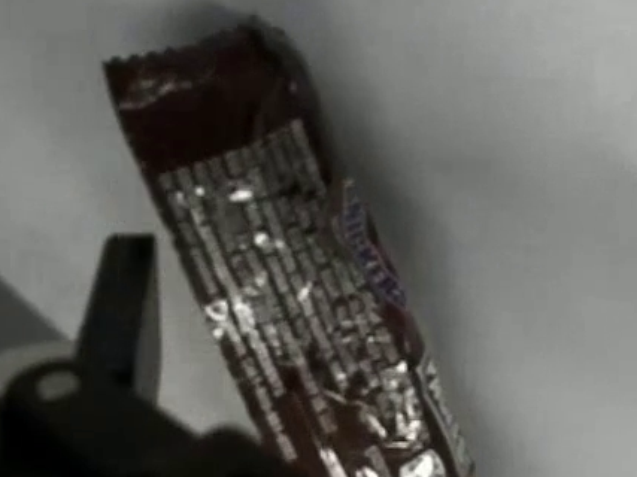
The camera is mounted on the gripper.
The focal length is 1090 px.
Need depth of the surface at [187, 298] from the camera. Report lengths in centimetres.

21.0 cm

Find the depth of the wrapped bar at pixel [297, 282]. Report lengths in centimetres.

17.9 cm

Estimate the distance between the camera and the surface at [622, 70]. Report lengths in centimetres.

20.0 cm

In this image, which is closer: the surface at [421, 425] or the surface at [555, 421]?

the surface at [421, 425]

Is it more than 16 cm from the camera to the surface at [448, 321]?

yes

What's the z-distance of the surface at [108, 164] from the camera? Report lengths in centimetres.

19.9 cm

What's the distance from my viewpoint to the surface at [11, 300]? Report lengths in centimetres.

20.3 cm

